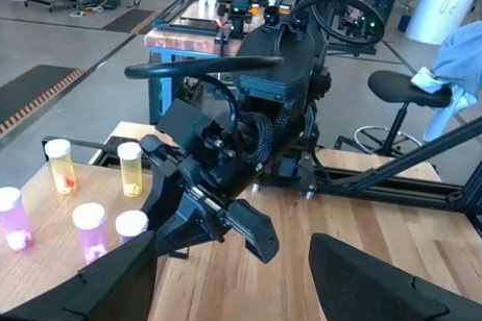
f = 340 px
> Horizontally, relative to the pink bottle @ x=4, y=198, is the white cap @ x=88, y=215 left or right in the picture?
[A] left
[B] right
B
> Select left or right: which side of the hand is the yellow bottle @ x=129, y=151 on in the photo?
[A] right
[B] left
B
> I need the image direction: is the yellow bottle @ x=129, y=151 up or down from the white cap @ x=88, y=215 in this shot?
[A] up
[B] down
A
